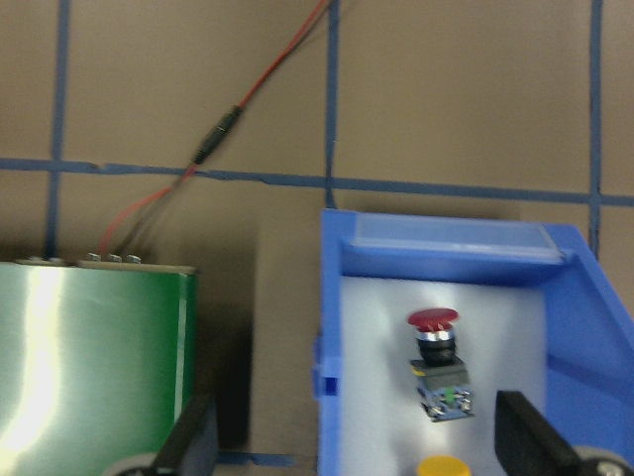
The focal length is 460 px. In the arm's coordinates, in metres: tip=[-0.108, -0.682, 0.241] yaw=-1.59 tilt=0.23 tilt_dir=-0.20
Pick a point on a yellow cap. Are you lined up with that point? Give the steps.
Yellow cap: pixel (443, 461)
Going straight down, the gripper lands at: (334, 361)
Error right in the picture ≈ 0.089 m
Error up in the picture ≈ -0.093 m
Picture right, in the arm's axes = (cos(yaw), sin(yaw)) = (cos(-1.59), sin(-1.59)) = (-0.019, -1.000)
Picture up, in the arm's axes = (-sin(yaw), cos(yaw)) = (1.000, -0.019)
Move = error right · picture right + error up · picture up = 0.089 · (-0.019, -1.000) + (-0.093) · (1.000, -0.019) = (-0.095, -0.087) m
Target = tip + move = (-0.108, -0.682) + (-0.095, -0.087) = (-0.203, -0.769) m
Length of the move = √((-0.095)² + (-0.087)²) = 0.129 m
Lined up (within 0.02 m)? 0.129 ≥ 0.02, so no
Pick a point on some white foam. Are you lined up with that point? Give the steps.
White foam: pixel (388, 433)
Going straight down, the gripper lands at: (334, 361)
Error right in the picture ≈ 0.049 m
Error up in the picture ≈ -0.074 m
Picture right, in the arm's axes = (cos(yaw), sin(yaw)) = (cos(-1.59), sin(-1.59)) = (-0.019, -1.000)
Picture up, in the arm's axes = (-sin(yaw), cos(yaw)) = (1.000, -0.019)
Move = error right · picture right + error up · picture up = 0.049 · (-0.019, -1.000) + (-0.074) · (1.000, -0.019) = (-0.075, -0.048) m
Target = tip + move = (-0.108, -0.682) + (-0.075, -0.048) = (-0.183, -0.730) m
Length of the move = √((-0.075)² + (-0.048)²) = 0.089 m
Lined up (within 0.02 m)? 0.089 ≥ 0.02, so no
